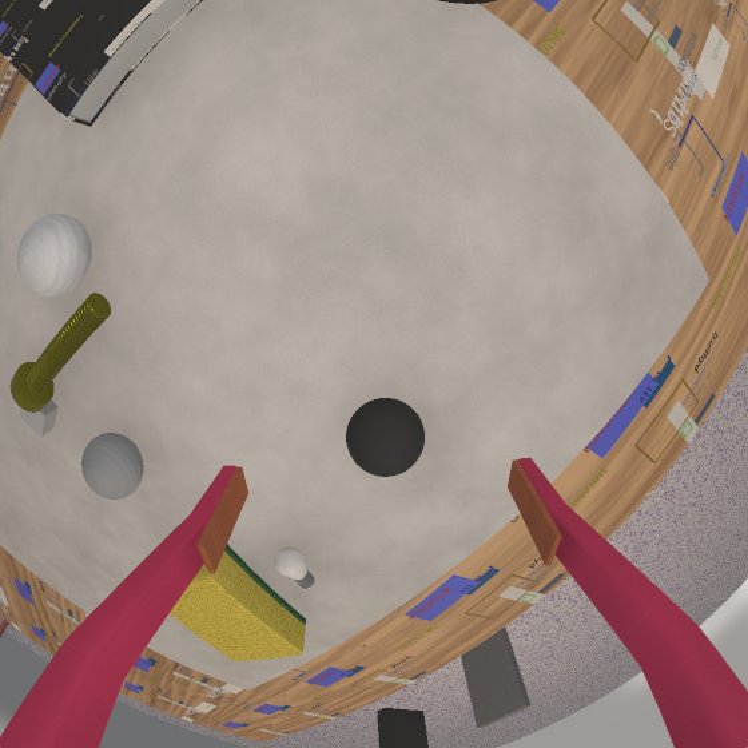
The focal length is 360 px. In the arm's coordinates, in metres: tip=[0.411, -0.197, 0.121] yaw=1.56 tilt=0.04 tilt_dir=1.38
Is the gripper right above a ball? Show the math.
Ball: at (385, 437)
Where the gripper would land: (372, 417)
Gap right in the picture: about 0.005 m
Gap up in the picture: about -0.006 m
Picture right, in the arm's axes = (cos(yaw), sin(yaw)) = (cos(1.56), sin(1.56)) = (0.011, 1.000)
Picture up, in the arm's axes = (-sin(yaw), cos(yaw)) = (-1.000, 0.011)
Move = gap right * picture right + gap up * picture up = 0.005 * (0.011, 1.000) + (-0.006) * (-1.000, 0.011) = (0.006, 0.005) m
Target = tip + move = (0.411, -0.197) + (0.006, 0.005) = (0.417, -0.192) m
Distance to move = sqrt(0.006^2 + 0.005^2) = 0.008 m
Lined up (within 0.02 m)? 0.008 < 0.02, so yes
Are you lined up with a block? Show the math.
Block: at (42, 418)
Where the gripper would land: (372, 417)
Gap right in the picture: about -0.213 m
Gap up in the picture: about -0.005 m
Picture right, in the arm's axes = (cos(yaw), sin(yaw)) = (cos(1.56), sin(1.56)) = (0.011, 1.000)
Picture up, in the arm's axes = (-sin(yaw), cos(yaw)) = (-1.000, 0.011)
Move = gap right * picture right + gap up * picture up = -0.213 * (0.011, 1.000) + (-0.005) * (-1.000, 0.011) = (0.003, -0.213) m
Target = tip + move = (0.411, -0.197) + (0.003, -0.213) = (0.414, -0.410) m
Distance to move = sqrt(0.003^2 + (-0.213)^2) = 0.213 m
Lined up (within 0.02 m)? 0.213 >= 0.02, so no
